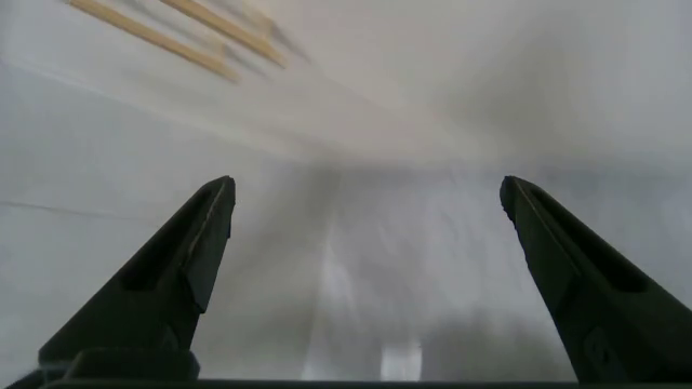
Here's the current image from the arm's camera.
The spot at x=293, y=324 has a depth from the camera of 36 in.
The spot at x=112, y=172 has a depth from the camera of 25 in.
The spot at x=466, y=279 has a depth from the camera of 29 in.
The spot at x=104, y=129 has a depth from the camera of 24 in.
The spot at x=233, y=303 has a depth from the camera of 31 in.
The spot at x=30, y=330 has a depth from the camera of 23 in.
